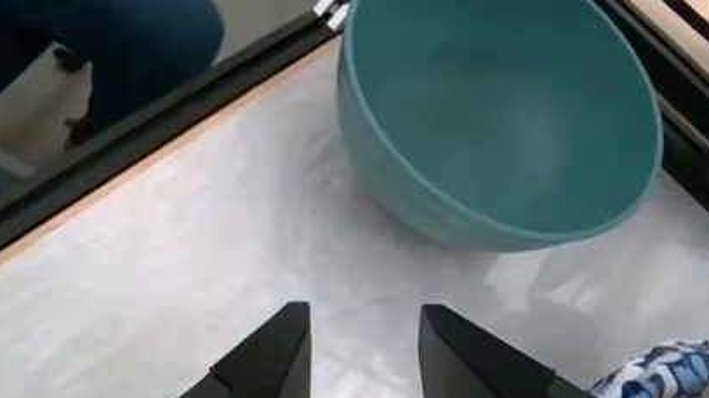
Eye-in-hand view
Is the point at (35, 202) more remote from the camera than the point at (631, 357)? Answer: no
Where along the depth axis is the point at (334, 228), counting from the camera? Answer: The point at (334, 228) sits about 266 mm away.
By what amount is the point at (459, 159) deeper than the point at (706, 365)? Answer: Roughly 73 mm.
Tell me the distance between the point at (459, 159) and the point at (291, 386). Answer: That's roughly 234 mm.
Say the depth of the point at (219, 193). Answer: The depth is 254 mm.
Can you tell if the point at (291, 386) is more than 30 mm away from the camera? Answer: yes
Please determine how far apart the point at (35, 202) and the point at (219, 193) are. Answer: Close to 78 mm.
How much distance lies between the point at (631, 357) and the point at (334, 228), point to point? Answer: Best guess: 165 mm.
